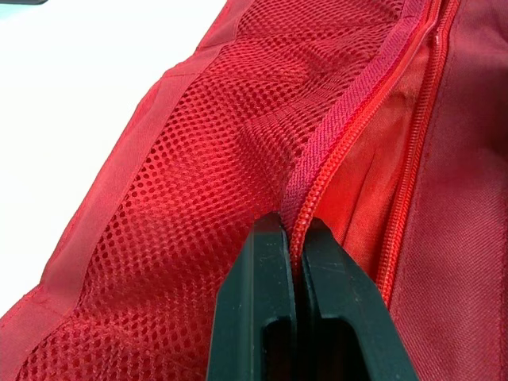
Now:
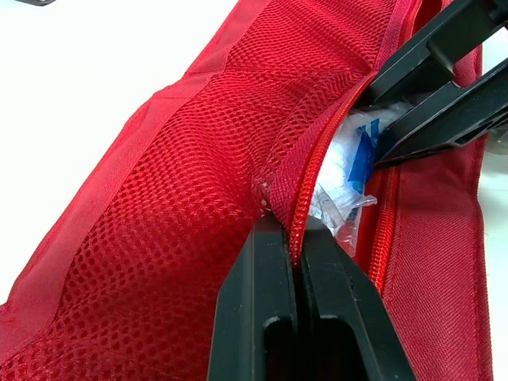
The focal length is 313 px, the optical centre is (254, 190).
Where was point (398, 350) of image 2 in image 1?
on the gripper
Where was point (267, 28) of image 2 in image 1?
out of view
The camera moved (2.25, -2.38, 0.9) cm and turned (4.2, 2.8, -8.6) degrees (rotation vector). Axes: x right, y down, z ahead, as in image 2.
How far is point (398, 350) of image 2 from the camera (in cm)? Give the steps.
Match in image 1: it moves with the camera, so can't triangulate
Depth by eye: about 5.2 cm
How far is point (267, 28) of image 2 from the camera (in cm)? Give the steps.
Match in image 1: out of view, so can't triangulate
Depth by eye: about 16.4 cm
